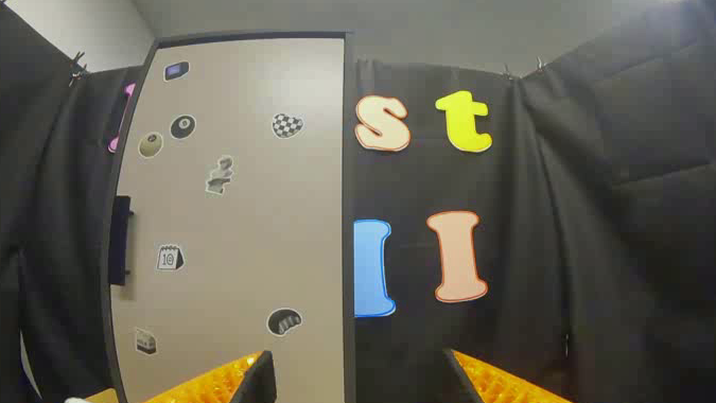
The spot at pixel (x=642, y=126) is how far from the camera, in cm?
60.1 centimeters
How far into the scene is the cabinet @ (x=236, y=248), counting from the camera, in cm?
44.0 centimeters
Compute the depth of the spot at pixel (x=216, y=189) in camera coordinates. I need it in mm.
460 millimeters
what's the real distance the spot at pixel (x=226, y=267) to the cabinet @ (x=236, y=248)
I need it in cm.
3.3 centimeters
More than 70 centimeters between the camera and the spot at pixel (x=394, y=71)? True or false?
True
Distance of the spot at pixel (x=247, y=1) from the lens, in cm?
188.8 centimeters
